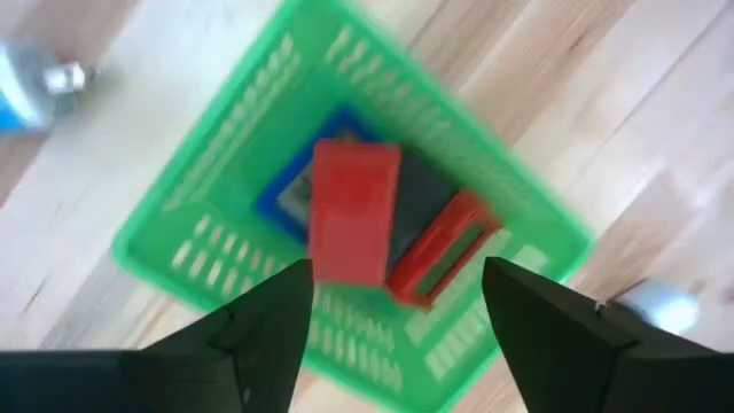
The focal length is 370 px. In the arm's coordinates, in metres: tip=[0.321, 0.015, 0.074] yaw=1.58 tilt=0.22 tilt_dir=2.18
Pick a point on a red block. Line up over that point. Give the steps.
Red block: at (356, 166)
Where the gripper would land: (368, 223)
Error right in the image ~ -0.005 m
Error up in the image ~ 0.025 m
Image right, in the arm's axes = (cos(yaw), sin(yaw)) = (cos(1.58), sin(1.58)) = (-0.009, 1.000)
Image up, in the arm's axes = (-sin(yaw), cos(yaw)) = (-1.000, -0.009)
Move = error right * image right + error up * image up = -0.005 * (-0.009, 1.000) + 0.025 * (-1.000, -0.009) = (-0.025, -0.005) m
Goal = tip + move = (0.321, 0.015) + (-0.025, -0.005) = (0.296, 0.010) m
Length of the move = sqrt((-0.025)**2 + (-0.005)**2) = 0.025 m
Lined up before moving (within 0.02 m)? 0.025 >= 0.02, so no
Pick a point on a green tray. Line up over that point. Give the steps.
Green tray: at (197, 244)
Where the gripper would land: (368, 223)
Error right in the image ~ -0.071 m
Error up in the image ~ -0.003 m
Image right, in the arm's axes = (cos(yaw), sin(yaw)) = (cos(1.58), sin(1.58)) = (-0.009, 1.000)
Image up, in the arm's axes = (-sin(yaw), cos(yaw)) = (-1.000, -0.009)
Move = error right * image right + error up * image up = -0.071 * (-0.009, 1.000) + (-0.003) * (-1.000, -0.009) = (0.004, -0.071) m
Goal = tip + move = (0.321, 0.015) + (0.004, -0.071) = (0.325, -0.056) m
Length of the move = sqrt(0.004**2 + (-0.071)**2) = 0.071 m
Lined up before moving (within 0.02 m)? 0.071 >= 0.02, so no
